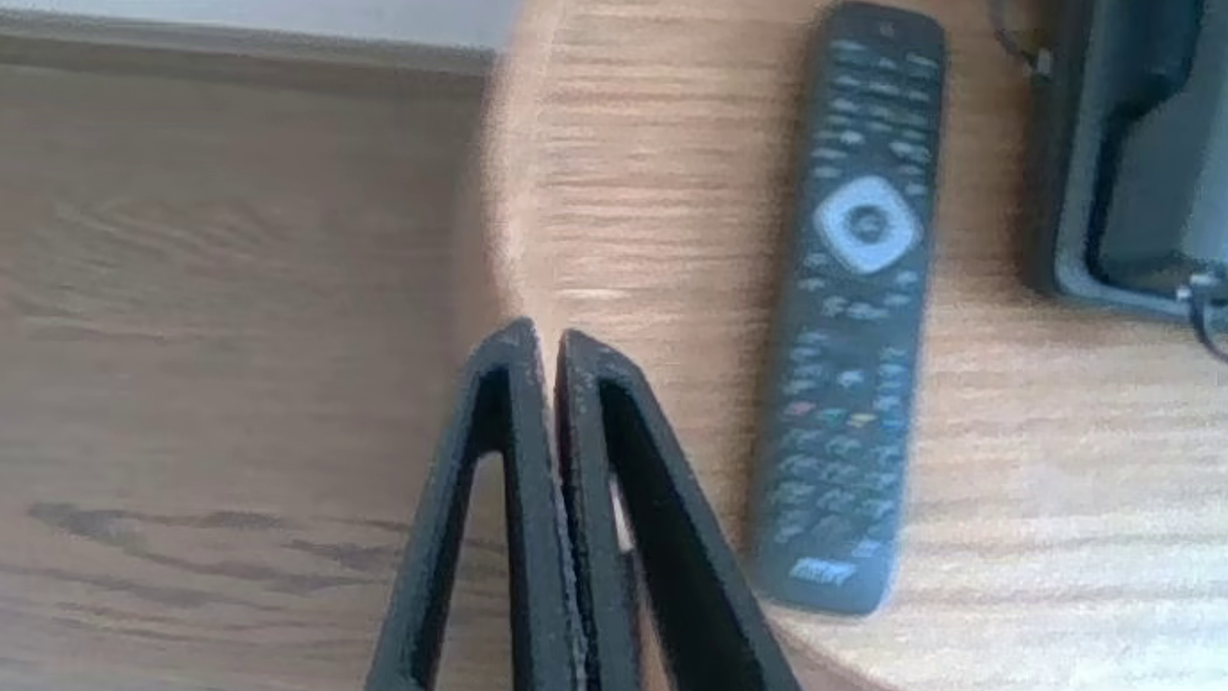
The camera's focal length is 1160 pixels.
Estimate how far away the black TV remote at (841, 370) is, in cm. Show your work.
Real span ≈ 21.5 cm
Edges: (813, 608), (885, 7)
Apparent span = √((885 − 813)² + (608 − 7)²) = 605 px
Depth = focal length × real span ÷ apparent span = 1160 × 21.5 ÷ 605 = 41.2 cm
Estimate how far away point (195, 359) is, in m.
1.036
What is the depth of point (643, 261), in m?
0.411
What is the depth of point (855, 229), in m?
0.399
